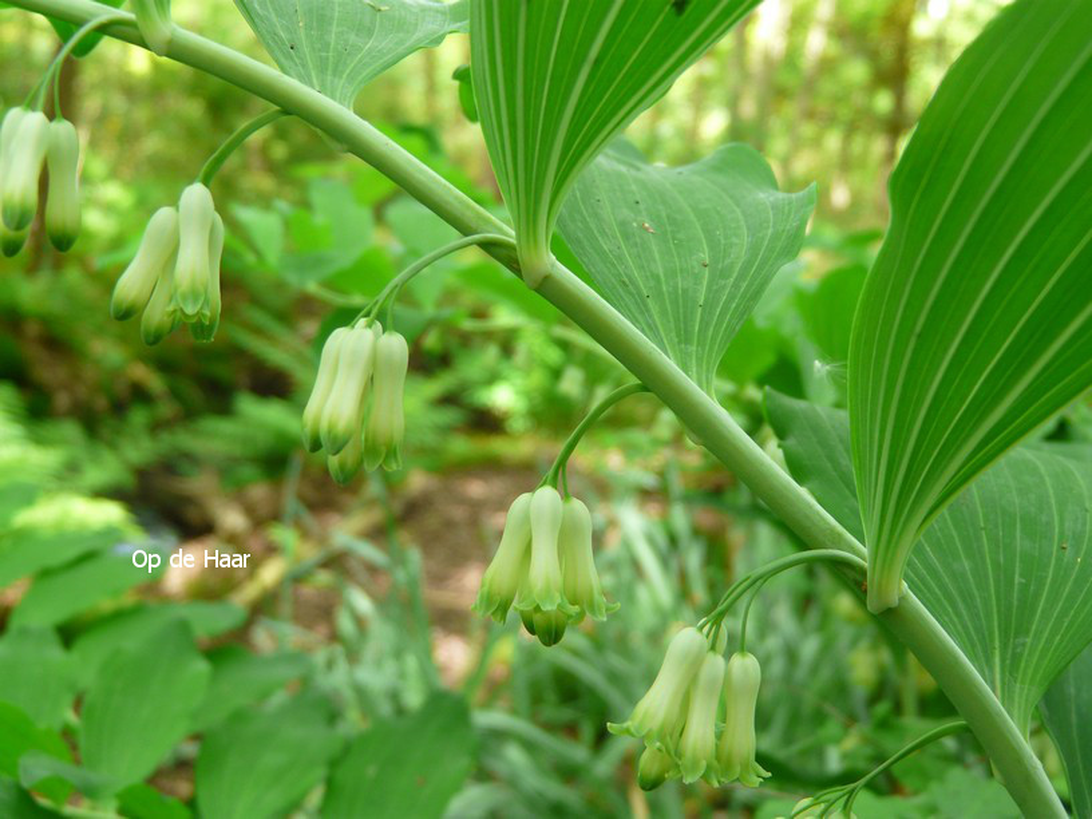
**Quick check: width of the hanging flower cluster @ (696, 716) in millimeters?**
I'd estimate 17 millimetres.

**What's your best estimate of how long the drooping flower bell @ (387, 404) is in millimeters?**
16 millimetres or so.

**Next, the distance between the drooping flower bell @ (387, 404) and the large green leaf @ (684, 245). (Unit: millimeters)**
I'd say 46 millimetres.

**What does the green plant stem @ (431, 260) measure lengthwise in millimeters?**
Best guess, 18 millimetres.

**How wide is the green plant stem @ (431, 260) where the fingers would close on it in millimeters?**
The green plant stem @ (431, 260): about 1 millimetre.

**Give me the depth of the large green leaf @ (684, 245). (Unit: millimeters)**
Close to 189 millimetres.

